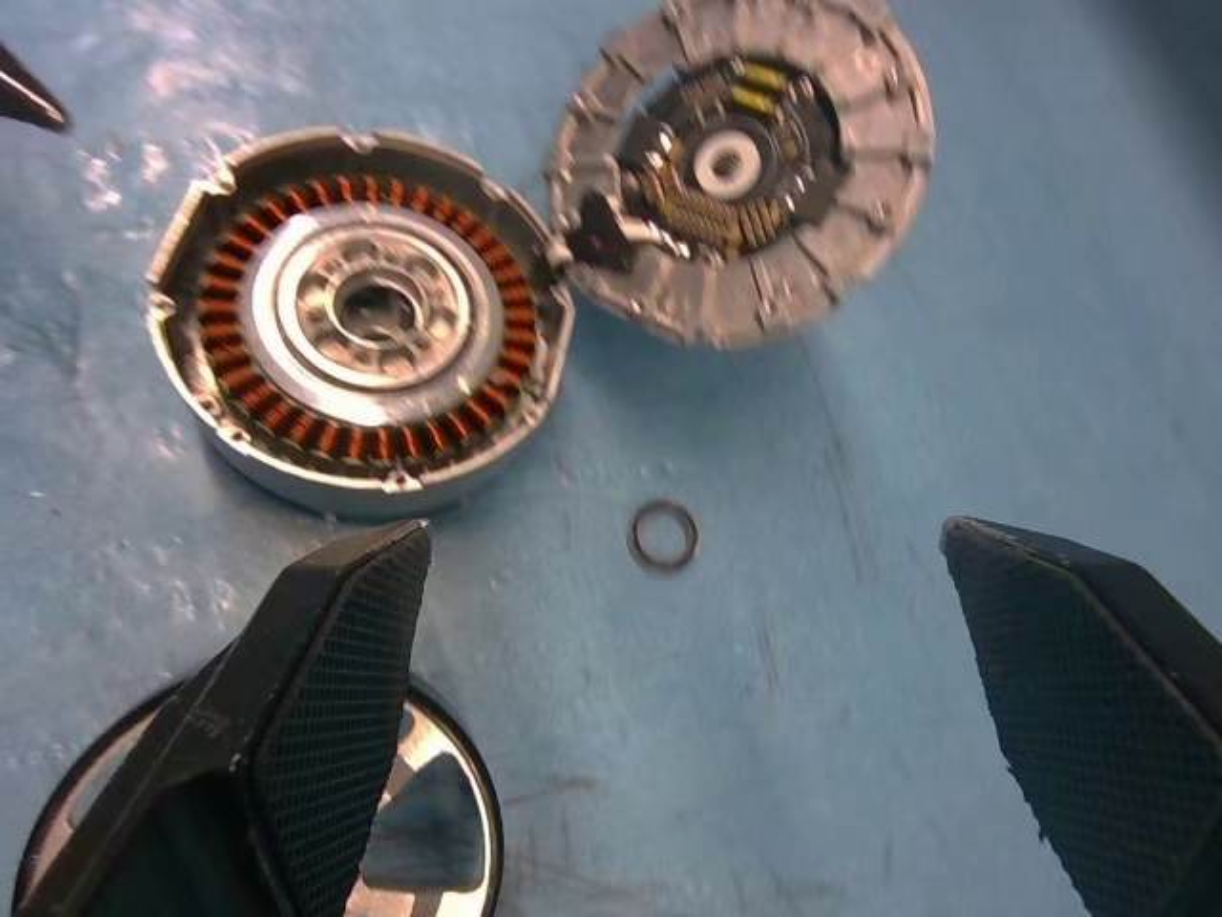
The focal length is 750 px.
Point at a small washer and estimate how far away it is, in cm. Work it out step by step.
Location: (659, 507)
Edges: (663, 499), (663, 572)
Span in pixels = 572 - 499 = 73 px
Physical span ~ 2.1 cm
Depth = focal length * physical span / span in pixels = 750 * 2.1 / 73 = 21.6 cm
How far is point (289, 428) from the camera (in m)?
0.166
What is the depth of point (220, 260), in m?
0.170
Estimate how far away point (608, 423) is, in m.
0.223
